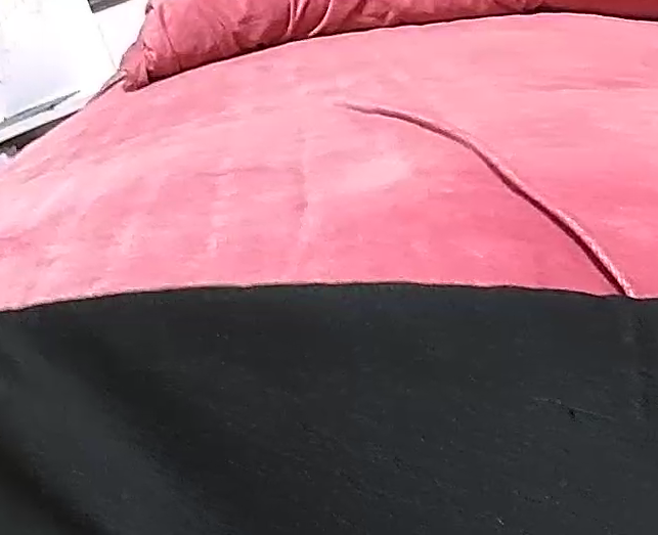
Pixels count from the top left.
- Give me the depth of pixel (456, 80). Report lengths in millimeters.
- Looks like 533 mm.
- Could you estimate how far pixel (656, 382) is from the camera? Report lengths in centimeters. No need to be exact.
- Its depth is about 15 cm.
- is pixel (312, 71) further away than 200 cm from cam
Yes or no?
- No
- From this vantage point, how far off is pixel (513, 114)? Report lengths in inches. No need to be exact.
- Looks like 16 in.
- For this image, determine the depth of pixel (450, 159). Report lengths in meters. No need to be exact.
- 0.34 m from the camera.
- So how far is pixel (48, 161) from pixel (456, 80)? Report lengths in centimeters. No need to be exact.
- It comes to 46 cm.
